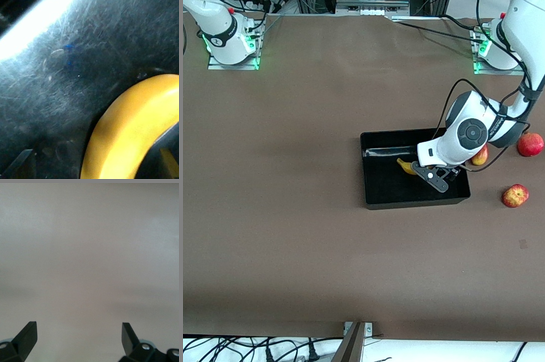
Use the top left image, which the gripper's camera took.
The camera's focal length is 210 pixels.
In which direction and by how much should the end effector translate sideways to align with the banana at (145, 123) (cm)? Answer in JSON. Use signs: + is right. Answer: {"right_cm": 3.3}
